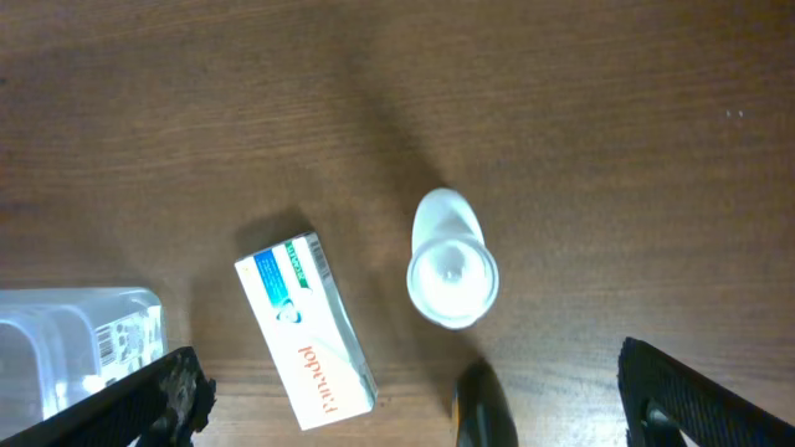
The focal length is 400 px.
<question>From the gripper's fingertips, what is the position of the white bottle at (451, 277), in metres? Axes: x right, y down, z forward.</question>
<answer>(0.021, -0.015, 0.050)</answer>
